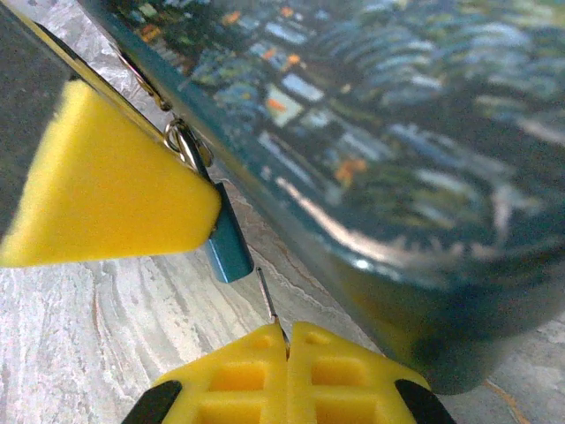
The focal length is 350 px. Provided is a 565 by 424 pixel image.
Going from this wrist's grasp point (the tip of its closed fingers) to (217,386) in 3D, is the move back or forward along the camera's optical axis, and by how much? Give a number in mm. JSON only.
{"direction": "back", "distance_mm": 23}

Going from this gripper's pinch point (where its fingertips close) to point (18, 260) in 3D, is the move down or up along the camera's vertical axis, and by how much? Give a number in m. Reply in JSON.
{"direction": "up", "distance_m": 0.028}

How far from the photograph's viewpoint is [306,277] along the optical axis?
0.398 feet

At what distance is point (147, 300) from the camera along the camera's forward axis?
5.85 inches

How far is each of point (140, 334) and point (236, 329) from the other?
0.046 meters

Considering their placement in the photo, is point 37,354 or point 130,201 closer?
point 130,201

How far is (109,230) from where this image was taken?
2.38 inches

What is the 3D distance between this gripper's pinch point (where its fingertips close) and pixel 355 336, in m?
0.024

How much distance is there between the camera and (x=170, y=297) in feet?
0.472

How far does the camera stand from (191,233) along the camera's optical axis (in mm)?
75

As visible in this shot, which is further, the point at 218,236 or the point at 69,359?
the point at 69,359

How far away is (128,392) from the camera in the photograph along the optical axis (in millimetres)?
130

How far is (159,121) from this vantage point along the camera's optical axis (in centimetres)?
21.6

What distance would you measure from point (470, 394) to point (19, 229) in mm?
103

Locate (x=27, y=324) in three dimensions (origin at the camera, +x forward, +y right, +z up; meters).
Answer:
(0.176, -0.132, -0.058)

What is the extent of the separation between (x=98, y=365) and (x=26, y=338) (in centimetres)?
5.8

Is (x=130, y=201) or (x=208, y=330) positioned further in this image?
(x=208, y=330)

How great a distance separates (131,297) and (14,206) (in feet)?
0.374

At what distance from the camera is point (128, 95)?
253 millimetres

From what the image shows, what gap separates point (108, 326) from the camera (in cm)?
15.2

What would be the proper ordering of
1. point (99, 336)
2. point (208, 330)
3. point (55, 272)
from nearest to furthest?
1. point (208, 330)
2. point (99, 336)
3. point (55, 272)

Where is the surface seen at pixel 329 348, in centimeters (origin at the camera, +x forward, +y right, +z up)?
(7.6, 1.0, -3.0)

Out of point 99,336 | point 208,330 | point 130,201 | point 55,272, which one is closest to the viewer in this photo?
point 130,201

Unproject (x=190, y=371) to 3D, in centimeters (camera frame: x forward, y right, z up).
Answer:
(6.8, -1.9, -3.2)

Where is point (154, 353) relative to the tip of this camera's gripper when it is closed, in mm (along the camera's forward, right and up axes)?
(40, -52, -20)

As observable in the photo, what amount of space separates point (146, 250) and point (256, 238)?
0.073 m

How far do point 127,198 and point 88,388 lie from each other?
12.0cm
